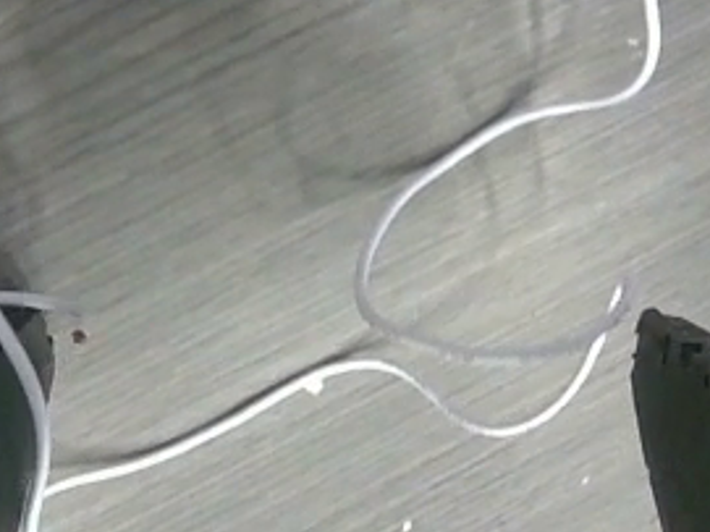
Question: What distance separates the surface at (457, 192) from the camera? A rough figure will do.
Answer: Looking through the camera, the surface at (457, 192) is about 17 cm away.

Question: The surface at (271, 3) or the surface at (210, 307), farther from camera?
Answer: Given the surface at (271, 3) and the surface at (210, 307), the farther one from the lens is the surface at (210, 307).

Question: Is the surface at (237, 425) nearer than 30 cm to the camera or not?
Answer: yep

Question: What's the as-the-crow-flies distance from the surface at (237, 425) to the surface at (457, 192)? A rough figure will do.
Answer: The surface at (237, 425) and the surface at (457, 192) sit about 6 cm from each other.

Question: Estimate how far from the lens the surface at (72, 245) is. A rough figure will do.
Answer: The estimated depth of the surface at (72, 245) from the camera is 15 cm.

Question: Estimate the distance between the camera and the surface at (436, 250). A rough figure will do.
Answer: The camera is separated from the surface at (436, 250) by 18 cm.

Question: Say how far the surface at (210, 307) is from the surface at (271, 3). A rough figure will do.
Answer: The 3D distance between the surface at (210, 307) and the surface at (271, 3) comes to 5 cm.

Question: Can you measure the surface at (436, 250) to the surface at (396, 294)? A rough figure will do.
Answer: The segment joining the surface at (436, 250) and the surface at (396, 294) has a length of 1 cm.

